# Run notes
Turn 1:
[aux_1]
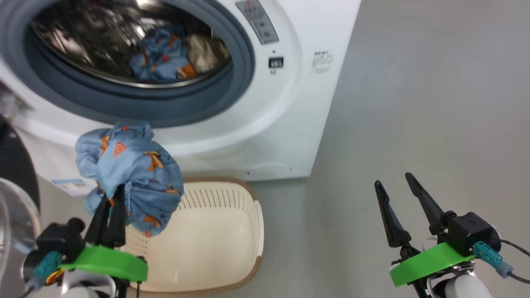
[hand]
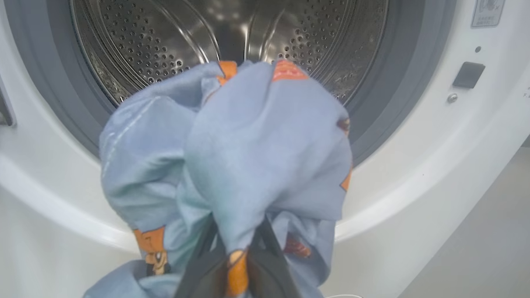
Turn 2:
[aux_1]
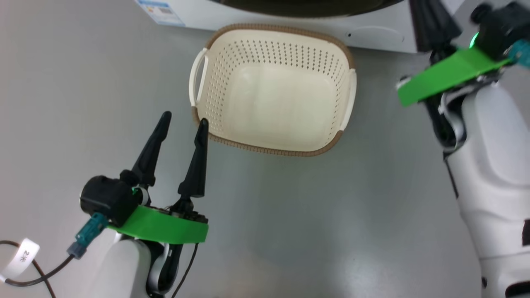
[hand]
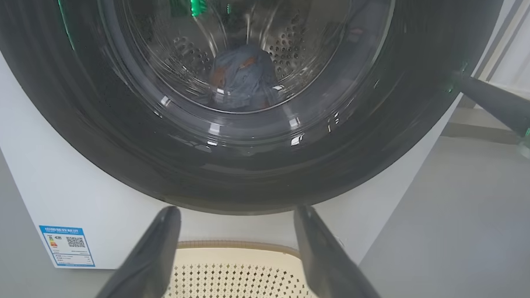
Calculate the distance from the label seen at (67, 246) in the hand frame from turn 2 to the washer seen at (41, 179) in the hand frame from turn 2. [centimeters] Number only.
14.4
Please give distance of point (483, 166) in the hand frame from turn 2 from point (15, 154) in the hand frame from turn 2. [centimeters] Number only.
140.9
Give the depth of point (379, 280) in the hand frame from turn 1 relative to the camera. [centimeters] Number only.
40.8
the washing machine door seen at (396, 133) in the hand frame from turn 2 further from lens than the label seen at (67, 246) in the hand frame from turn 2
No
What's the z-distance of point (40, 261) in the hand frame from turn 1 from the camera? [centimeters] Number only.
28.8
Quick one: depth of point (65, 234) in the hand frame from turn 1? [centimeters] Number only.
26.8
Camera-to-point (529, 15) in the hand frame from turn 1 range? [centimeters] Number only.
22.5
